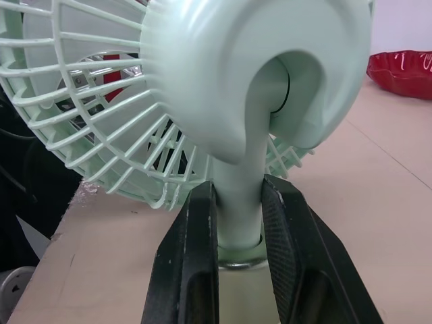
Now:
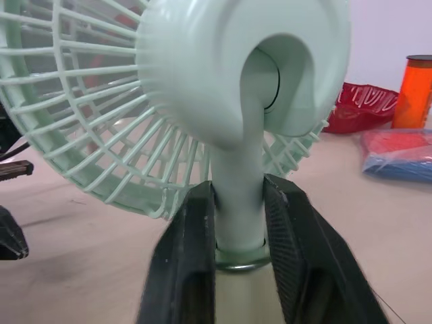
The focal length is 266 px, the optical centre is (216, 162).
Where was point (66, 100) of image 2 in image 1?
moved
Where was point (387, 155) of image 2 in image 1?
out of view
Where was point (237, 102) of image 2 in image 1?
moved
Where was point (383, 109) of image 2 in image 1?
out of view
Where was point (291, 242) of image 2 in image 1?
on the gripper
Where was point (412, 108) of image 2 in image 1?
out of view
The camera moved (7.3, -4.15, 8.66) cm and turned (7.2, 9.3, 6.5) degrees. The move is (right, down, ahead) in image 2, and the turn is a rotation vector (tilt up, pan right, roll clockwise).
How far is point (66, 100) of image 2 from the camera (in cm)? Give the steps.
Same point in image 1: it moved, so can't triangulate
Depth by eye ≈ 8.3 cm
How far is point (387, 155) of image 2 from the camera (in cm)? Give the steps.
Same point in image 1: out of view, so can't triangulate
Depth by eye ≈ 30.1 cm
